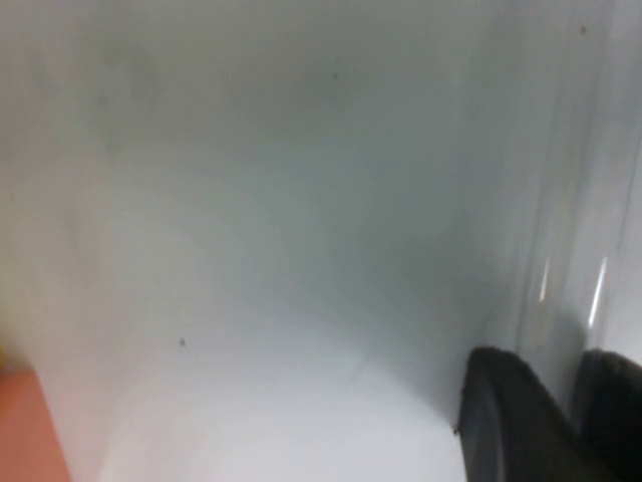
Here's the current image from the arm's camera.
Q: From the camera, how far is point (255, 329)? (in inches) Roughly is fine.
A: 4 inches.
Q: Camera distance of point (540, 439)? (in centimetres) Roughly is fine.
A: 8 centimetres.
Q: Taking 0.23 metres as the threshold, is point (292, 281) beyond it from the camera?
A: No.
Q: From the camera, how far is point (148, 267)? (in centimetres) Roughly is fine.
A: 11 centimetres.
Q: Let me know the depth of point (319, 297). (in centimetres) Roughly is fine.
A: 11 centimetres.
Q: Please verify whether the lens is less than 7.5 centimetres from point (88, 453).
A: No.
